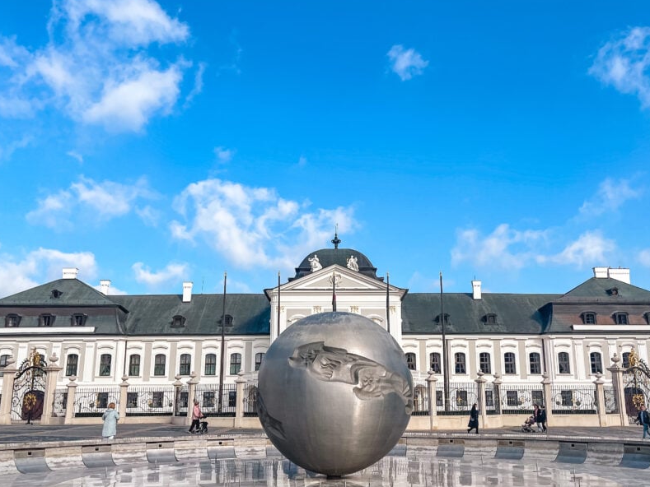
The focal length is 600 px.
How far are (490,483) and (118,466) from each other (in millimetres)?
8877

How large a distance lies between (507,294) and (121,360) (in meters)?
33.3

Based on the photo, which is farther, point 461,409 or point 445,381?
point 461,409

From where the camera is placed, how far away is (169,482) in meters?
10.4

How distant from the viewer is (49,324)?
47389mm

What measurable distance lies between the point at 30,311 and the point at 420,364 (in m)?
31.3

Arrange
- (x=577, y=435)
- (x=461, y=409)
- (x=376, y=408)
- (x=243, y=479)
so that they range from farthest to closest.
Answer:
(x=461, y=409), (x=577, y=435), (x=243, y=479), (x=376, y=408)

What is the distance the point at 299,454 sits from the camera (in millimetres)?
9180

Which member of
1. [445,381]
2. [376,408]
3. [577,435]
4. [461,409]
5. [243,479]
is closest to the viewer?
[376,408]

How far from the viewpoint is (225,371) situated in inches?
1884

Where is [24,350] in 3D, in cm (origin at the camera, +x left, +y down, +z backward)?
(2310, 831, -4660)

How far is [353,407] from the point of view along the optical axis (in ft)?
28.9

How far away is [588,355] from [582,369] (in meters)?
1.27

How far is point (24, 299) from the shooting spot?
48732 millimetres

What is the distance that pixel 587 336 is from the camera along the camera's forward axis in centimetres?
4615

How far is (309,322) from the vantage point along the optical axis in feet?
32.2

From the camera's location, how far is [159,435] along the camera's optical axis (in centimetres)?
2377

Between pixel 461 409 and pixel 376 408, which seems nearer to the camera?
pixel 376 408

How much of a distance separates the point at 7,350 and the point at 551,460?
143 ft

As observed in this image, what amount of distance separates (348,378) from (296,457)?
62.1 inches

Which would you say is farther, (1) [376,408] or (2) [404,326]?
(2) [404,326]

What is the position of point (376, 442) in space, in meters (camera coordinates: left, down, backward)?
(-0.79, 3.08, -9.09)

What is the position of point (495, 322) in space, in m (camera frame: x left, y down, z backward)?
(-14.26, 6.67, -49.24)
